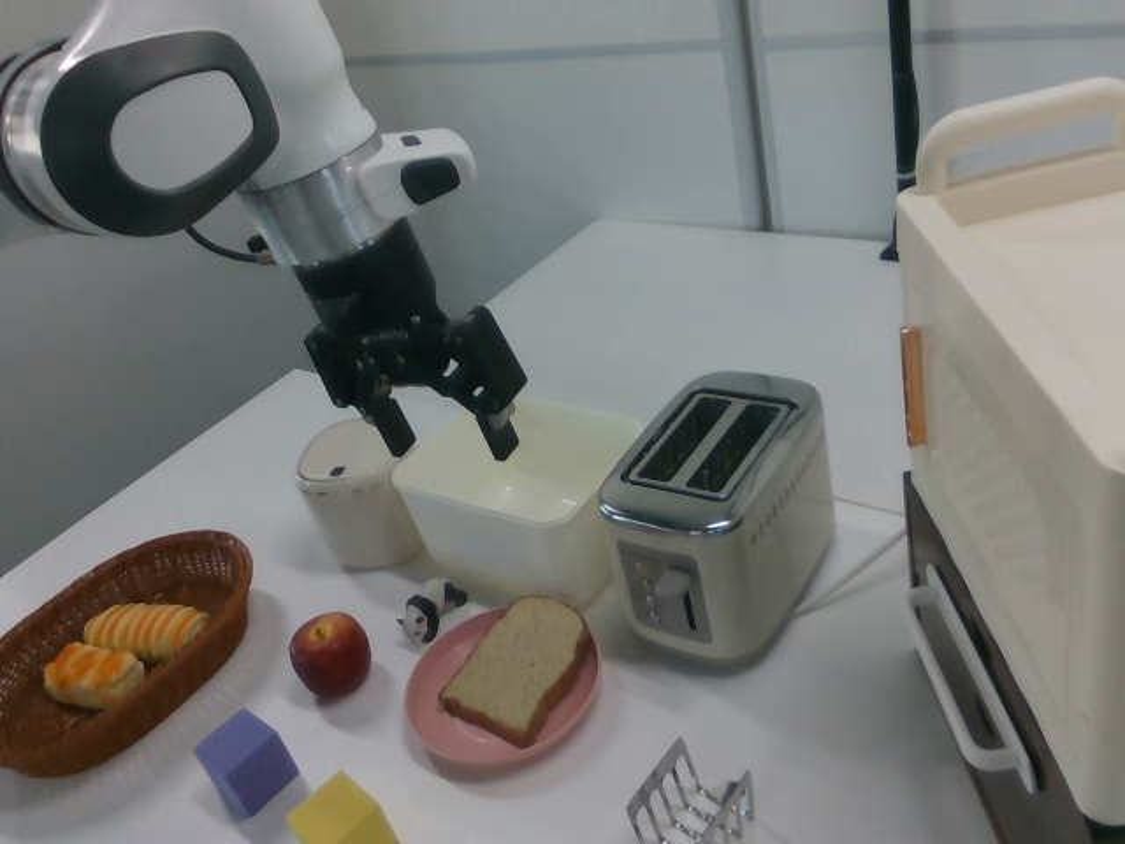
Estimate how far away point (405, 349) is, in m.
0.659
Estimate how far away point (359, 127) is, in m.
0.590
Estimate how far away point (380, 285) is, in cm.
62.1
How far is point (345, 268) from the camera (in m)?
0.614
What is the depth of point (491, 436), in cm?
67.7
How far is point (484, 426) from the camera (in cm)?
67.4
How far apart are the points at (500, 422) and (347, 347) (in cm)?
11.2
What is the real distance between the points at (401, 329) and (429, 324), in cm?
2.0
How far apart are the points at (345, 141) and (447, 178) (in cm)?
6.1
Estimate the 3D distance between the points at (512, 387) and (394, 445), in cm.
12.4
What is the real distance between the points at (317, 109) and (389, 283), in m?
0.105
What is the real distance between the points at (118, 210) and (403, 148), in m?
0.163
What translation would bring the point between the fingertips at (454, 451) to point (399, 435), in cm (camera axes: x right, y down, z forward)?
-4.0, -1.0, 1.8
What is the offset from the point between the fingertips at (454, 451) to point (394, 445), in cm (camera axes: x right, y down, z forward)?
-4.3, -0.3, 1.4
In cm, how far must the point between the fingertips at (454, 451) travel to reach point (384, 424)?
5.2
